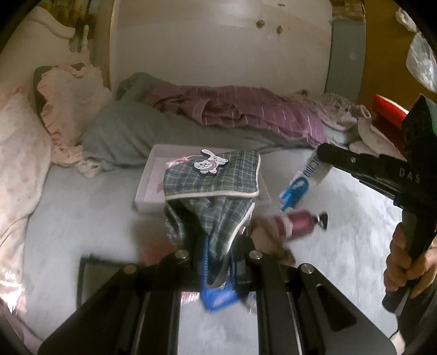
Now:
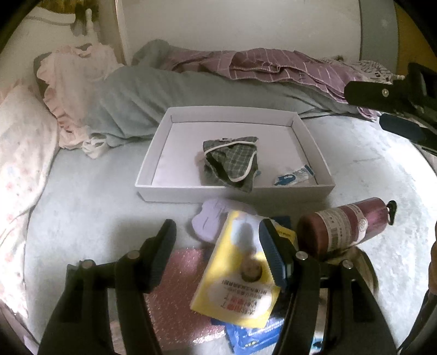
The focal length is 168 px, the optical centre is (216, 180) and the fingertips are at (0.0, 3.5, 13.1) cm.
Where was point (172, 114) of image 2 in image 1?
[156, 149]
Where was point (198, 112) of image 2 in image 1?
[176, 149]
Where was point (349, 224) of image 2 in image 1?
[277, 228]
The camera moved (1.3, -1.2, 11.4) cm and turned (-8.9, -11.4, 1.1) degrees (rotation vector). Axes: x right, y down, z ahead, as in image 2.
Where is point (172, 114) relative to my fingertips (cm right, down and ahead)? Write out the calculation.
Same point in image 1: (156, 149)
Lens distortion: small
With the camera's turn undone = (156, 149) rotated by (8.9, 11.4, -1.1) degrees = (189, 124)
Shift in x = 189 − 172 = 17 px
Pixels from centre = 189 − 216 = -27 px
Depth = (focal length × move right − pixels from centre × move ahead) ÷ shift = (168 × 1.3 − (-27) × 11.4) ÷ 17 = (218.4 − (-307.8)) ÷ 17 = 526.2 ÷ 17 = 31.0 cm
Right of the camera ≈ -8.9 cm
Down from the camera ≈ -13.2 cm
From the fingertips = (right, down, depth) − fingertips = (-8.9, -13.2, 31.0) − (0.0, 3.5, 13.1) = (-8.9, -16.7, 17.9) cm
Between the fingers? no
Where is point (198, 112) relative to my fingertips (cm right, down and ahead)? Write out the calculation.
Same point in image 1: (176, 149)
Lens distortion: too large to triangulate
Estimated depth ≈ 31.3 cm
Right of the camera ≈ -3.5 cm
Down from the camera ≈ -13.5 cm
From the fingertips = (right, down, depth) − fingertips = (-3.5, -13.5, 31.3) − (0.0, 3.5, 13.1) = (-3.5, -17.0, 18.2) cm
Between the fingers? no
